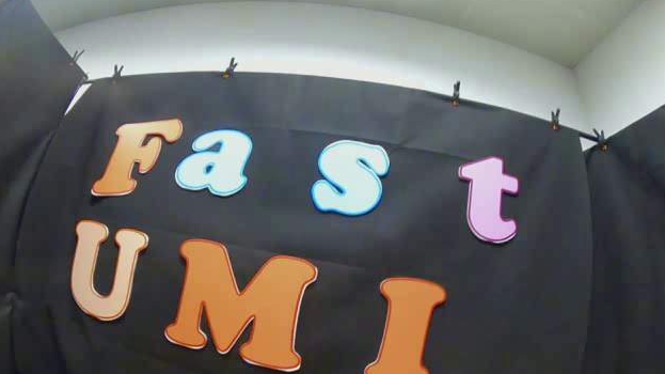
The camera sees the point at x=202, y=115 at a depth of 96.1 cm.
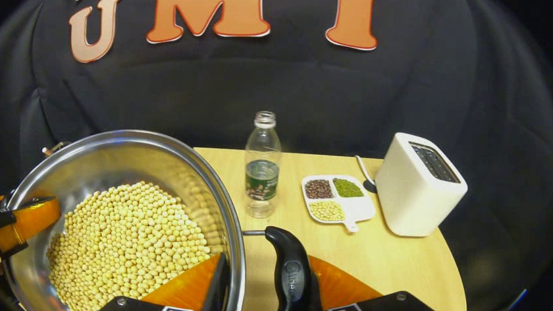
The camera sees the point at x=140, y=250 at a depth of 14.8 cm.
